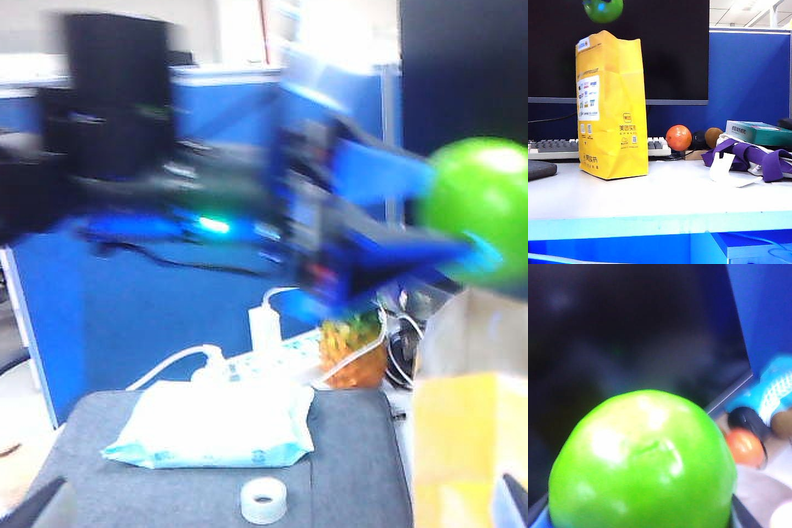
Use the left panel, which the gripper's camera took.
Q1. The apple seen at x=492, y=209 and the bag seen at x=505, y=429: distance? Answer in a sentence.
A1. The apple seen at x=492, y=209 and the bag seen at x=505, y=429 are 118 mm apart.

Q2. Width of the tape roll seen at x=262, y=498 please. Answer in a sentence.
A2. Edge to edge, the tape roll seen at x=262, y=498 spans 48 mm.

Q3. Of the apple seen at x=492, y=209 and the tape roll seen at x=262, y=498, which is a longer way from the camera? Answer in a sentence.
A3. When the apple seen at x=492, y=209 and the tape roll seen at x=262, y=498 are compared by camera distance, the farther is the tape roll.

